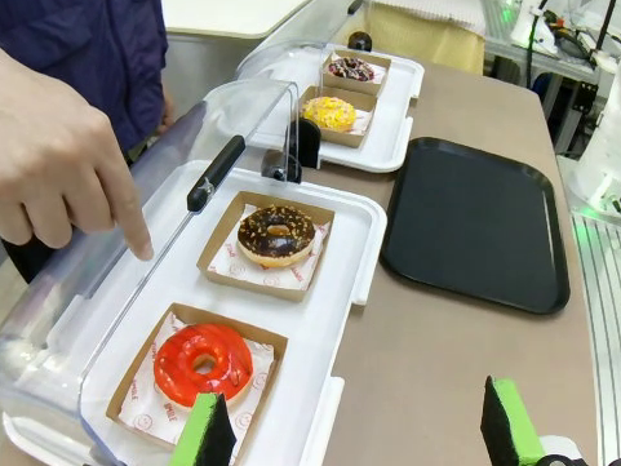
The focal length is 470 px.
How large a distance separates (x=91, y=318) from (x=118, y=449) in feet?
0.538

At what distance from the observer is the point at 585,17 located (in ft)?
6.803

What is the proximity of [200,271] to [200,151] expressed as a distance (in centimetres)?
14.5

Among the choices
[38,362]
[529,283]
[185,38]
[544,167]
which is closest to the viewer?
[38,362]

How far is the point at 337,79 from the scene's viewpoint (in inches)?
35.35

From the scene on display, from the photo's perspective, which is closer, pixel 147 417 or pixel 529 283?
pixel 147 417

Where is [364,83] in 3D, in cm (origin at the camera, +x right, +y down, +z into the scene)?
(10.6, -29.7, 89.3)

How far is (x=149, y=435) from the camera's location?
0.383 m

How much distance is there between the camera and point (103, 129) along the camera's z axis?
236 mm

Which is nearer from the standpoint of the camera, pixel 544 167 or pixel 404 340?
pixel 404 340

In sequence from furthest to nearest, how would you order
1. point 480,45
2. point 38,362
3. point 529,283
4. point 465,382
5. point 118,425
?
point 480,45 > point 529,283 > point 465,382 > point 118,425 > point 38,362

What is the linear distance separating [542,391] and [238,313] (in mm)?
353

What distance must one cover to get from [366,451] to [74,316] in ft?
0.929

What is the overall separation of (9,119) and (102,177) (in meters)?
0.065

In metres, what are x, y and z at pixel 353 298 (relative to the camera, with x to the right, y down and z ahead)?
(0.047, 0.072, 0.507)

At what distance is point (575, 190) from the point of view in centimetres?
94.8

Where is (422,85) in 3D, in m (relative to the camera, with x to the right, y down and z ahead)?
(0.244, -0.325, 0.975)

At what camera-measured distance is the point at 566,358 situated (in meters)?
0.491

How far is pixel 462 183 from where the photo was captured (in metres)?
0.720

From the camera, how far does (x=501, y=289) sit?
56.3cm

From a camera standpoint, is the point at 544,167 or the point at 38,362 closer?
the point at 38,362

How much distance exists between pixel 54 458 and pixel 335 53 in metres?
0.940

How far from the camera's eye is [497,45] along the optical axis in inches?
61.33
